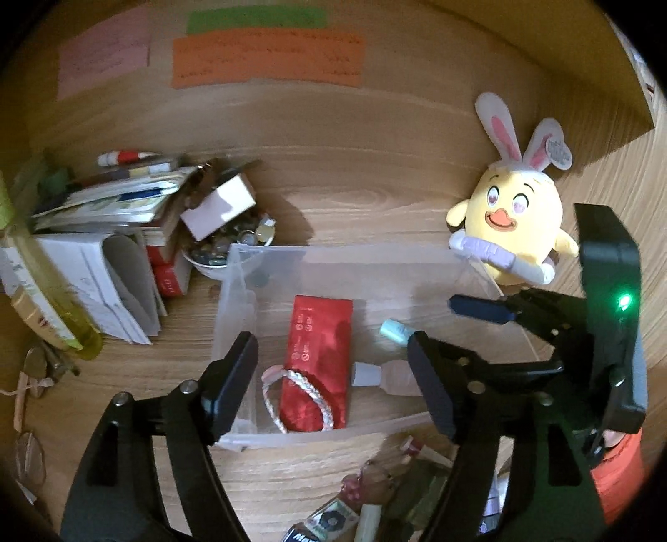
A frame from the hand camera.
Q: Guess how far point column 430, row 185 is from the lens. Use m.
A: 0.349 m
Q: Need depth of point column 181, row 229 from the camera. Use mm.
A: 236 mm
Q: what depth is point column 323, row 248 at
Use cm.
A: 22.8 cm
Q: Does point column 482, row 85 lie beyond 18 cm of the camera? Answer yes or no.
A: yes
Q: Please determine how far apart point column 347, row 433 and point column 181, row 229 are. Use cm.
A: 24.5 cm
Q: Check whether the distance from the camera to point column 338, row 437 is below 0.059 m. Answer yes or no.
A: no
